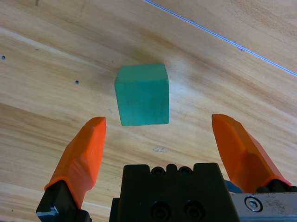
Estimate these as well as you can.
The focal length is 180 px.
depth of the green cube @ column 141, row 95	14 centimeters
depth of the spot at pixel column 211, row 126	21 centimeters
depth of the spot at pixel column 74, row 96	19 centimeters
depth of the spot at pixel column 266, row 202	7 centimeters
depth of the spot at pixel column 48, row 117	20 centimeters
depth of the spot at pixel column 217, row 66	17 centimeters
